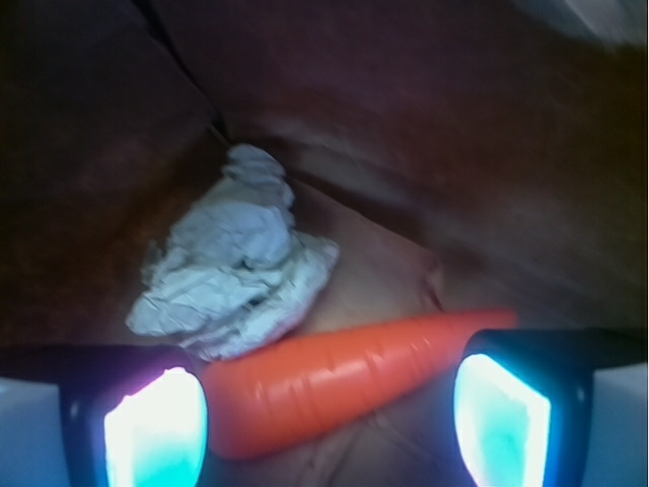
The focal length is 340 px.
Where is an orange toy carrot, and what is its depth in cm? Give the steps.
Location: (280, 396)
Opposite edges: (347, 330), (372, 409)
Size in pixels = √((372 − 347)² + (409 − 330)²) = 83 px
Real size ≈ 2.3 cm
Distance = focal length × real size / size in pixels = 340 × 2.3 / 83 = 9.4 cm
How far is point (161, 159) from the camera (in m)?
0.120
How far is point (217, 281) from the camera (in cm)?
8.9
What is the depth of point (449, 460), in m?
0.098
